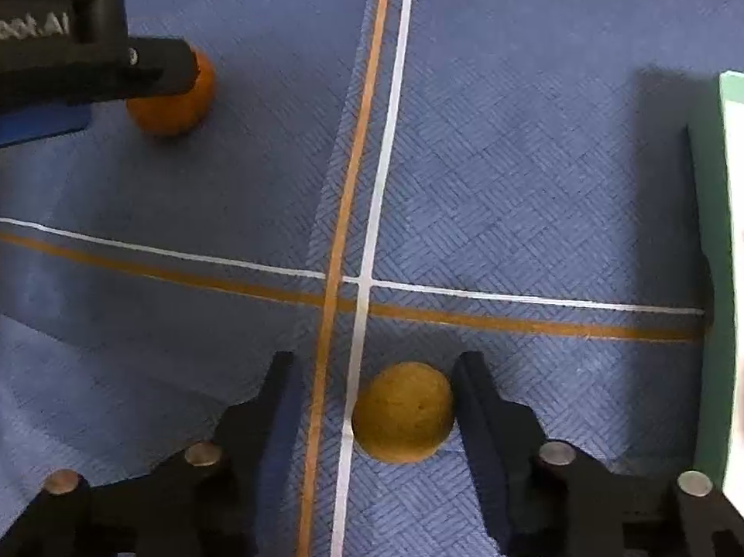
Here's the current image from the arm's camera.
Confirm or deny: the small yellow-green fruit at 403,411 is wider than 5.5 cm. No.
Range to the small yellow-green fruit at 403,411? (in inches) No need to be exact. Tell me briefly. The camera sees the small yellow-green fruit at 403,411 at a depth of 4 in.
